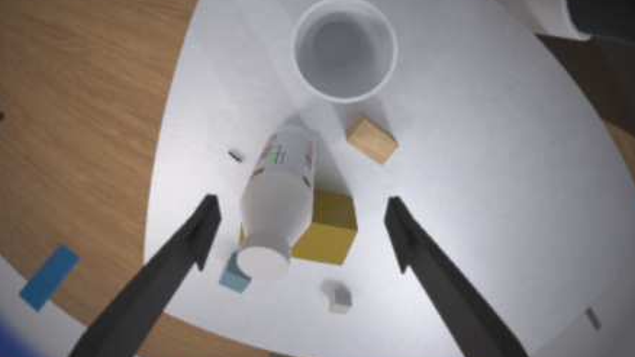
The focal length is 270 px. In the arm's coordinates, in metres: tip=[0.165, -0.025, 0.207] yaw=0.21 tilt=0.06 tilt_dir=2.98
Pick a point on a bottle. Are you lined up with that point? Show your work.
Bottle: pixel (277, 203)
Spot straight below the gripper: (311, 115)
Error right in the image ≈ -0.018 m
Error up in the image ≈ -0.018 m
Image right, in the arm's axes = (cos(yaw), sin(yaw)) = (cos(0.21), sin(0.21)) = (0.978, 0.208)
Image up, in the arm's axes = (-sin(yaw), cos(yaw)) = (-0.208, 0.978)
Move = error right · image right + error up · image up = -0.018 · (0.978, 0.208) + (-0.018) · (-0.208, 0.978) = (-0.014, -0.021) m
New position = tip + move = (0.165, -0.025) + (-0.014, -0.021) = (0.151, -0.046) m
Distance to move = √((-0.014)² + (-0.021)²) = 0.025 m
Lined up (within 0.02 m)? 0.025 ≥ 0.02, so no
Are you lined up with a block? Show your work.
Block: pixel (370, 138)
Spot straight below the gripper: (311, 115)
Error right in the image ≈ 0.056 m
Error up in the image ≈ -0.012 m
Image right, in the arm's axes = (cos(yaw), sin(yaw)) = (cos(0.21), sin(0.21)) = (0.978, 0.208)
Image up, in the arm's axes = (-sin(yaw), cos(yaw)) = (-0.208, 0.978)
Move = error right · image right + error up · image up = 0.056 · (0.978, 0.208) + (-0.012) · (-0.208, 0.978) = (0.057, 0.000) m
New position = tip + move = (0.165, -0.025) + (0.057, 0.000) = (0.222, -0.025) m
Distance to move = √(0.057² + 0.000²) = 0.057 m
Lined up (within 0.02 m)? 0.057 ≥ 0.02, so no
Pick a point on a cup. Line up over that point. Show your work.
Cup: pixel (344, 50)
Spot straight below the gripper: (311, 115)
Error right in the image ≈ 0.028 m
Error up in the image ≈ 0.067 m
Image right, in the arm's axes = (cos(yaw), sin(yaw)) = (cos(0.21), sin(0.21)) = (0.978, 0.208)
Image up, in the arm's axes = (-sin(yaw), cos(yaw)) = (-0.208, 0.978)
Move = error right · image right + error up · image up = 0.028 · (0.978, 0.208) + 0.067 · (-0.208, 0.978) = (0.013, 0.071) m
New position = tip + move = (0.165, -0.025) + (0.013, 0.071) = (0.178, 0.046) m
Distance to move = √(0.013² + 0.071²) = 0.072 m
Lined up already (within 0.02 m)? 0.072 ≥ 0.02, so no
